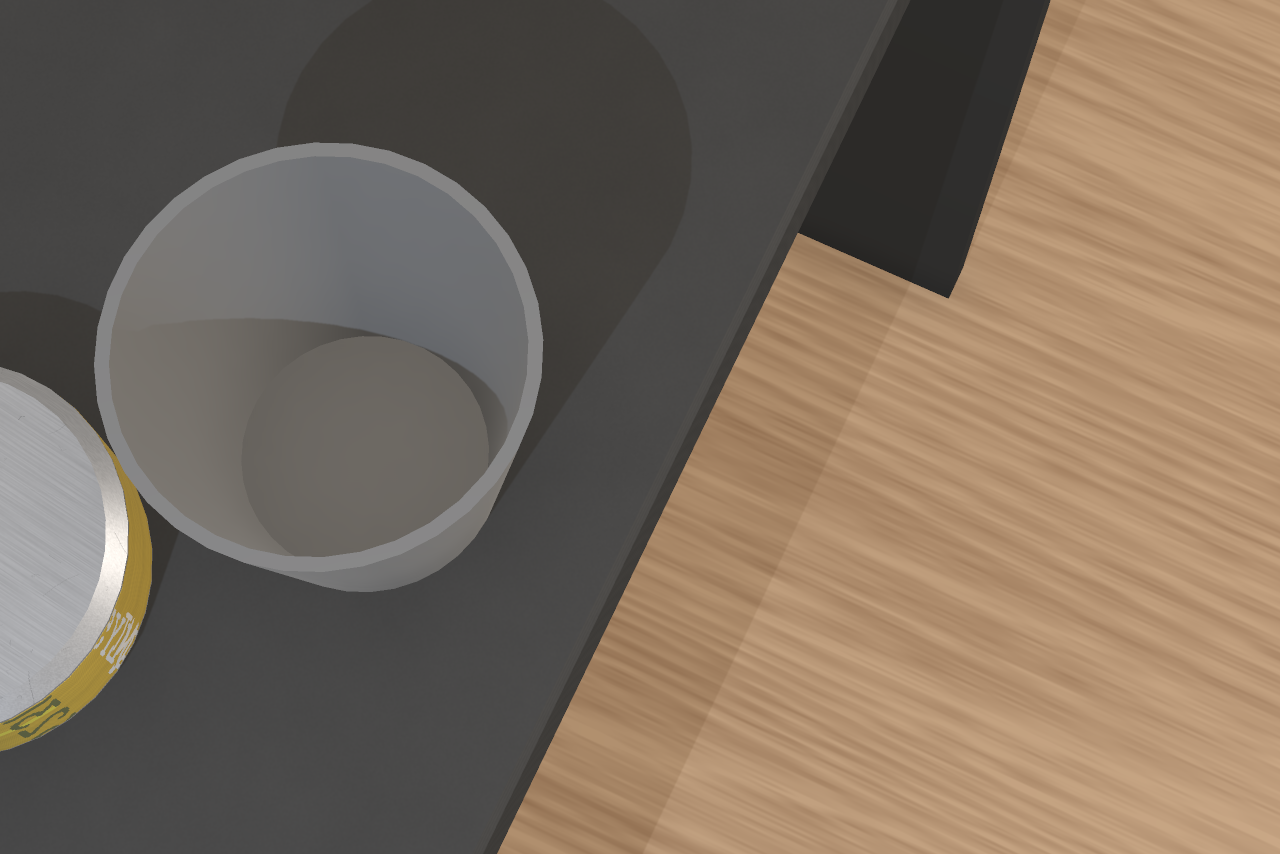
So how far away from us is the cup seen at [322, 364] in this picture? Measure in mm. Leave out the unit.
596
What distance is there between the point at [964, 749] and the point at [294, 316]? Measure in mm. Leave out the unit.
844
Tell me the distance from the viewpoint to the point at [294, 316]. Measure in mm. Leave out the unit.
581
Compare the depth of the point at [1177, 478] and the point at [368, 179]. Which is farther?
point at [1177, 478]
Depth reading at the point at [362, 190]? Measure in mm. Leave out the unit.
537
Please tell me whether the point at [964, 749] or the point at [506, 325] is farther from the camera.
point at [964, 749]
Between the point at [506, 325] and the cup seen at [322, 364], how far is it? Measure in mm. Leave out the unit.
75
